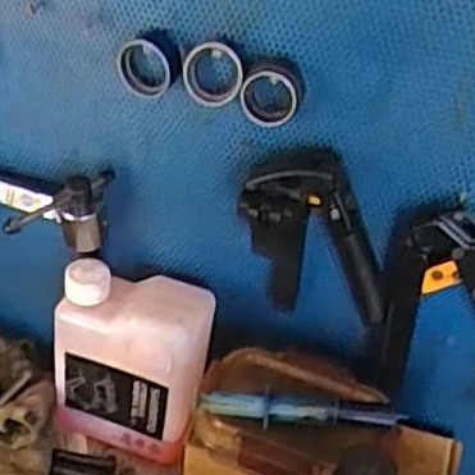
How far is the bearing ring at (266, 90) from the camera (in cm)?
52.2
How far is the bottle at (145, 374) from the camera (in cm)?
69.0
